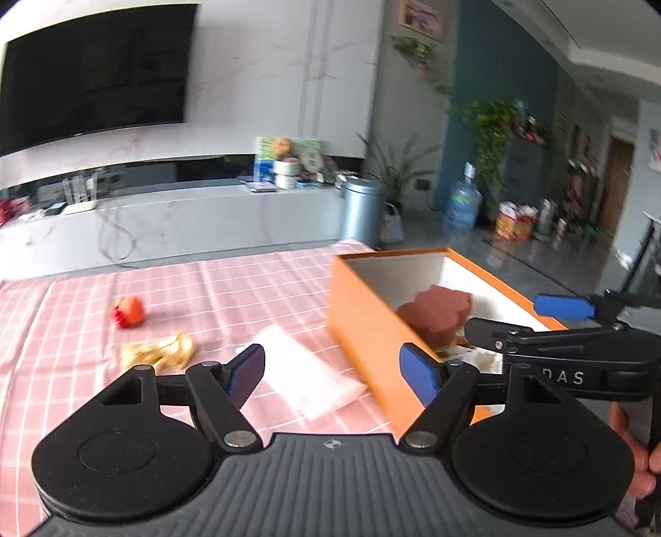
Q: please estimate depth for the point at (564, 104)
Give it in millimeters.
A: 2782mm.
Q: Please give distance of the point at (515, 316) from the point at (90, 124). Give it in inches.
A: 71.5in.
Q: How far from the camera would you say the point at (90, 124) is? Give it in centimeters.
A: 104.9cm.
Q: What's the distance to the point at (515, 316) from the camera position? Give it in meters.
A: 0.373m.
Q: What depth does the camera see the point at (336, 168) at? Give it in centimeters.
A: 191.3cm.
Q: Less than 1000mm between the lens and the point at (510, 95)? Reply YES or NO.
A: NO.
